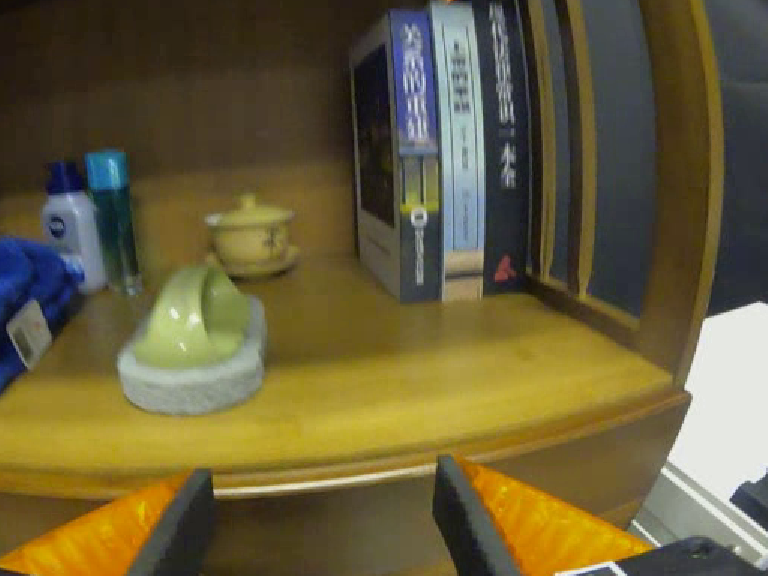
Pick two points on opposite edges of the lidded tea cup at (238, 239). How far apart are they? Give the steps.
True span ~ 7.5 cm
Edges: (208, 243), (290, 233)
Span in pixels = sqrt((290 - 208)**2 + (243 - 233)**2) = 83 px
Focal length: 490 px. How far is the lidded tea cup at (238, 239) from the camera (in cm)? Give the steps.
Depth = focal length * true span / span in pixels = 490 * 7.5 / 83 = 44.3 cm
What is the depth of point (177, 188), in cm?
50.0
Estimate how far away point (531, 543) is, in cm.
8.8
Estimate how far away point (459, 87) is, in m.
0.313
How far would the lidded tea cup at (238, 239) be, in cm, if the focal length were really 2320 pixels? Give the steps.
Depth = focal length * true span / span in pixels = 2320 * 7.5 / 83 = 209.6 cm
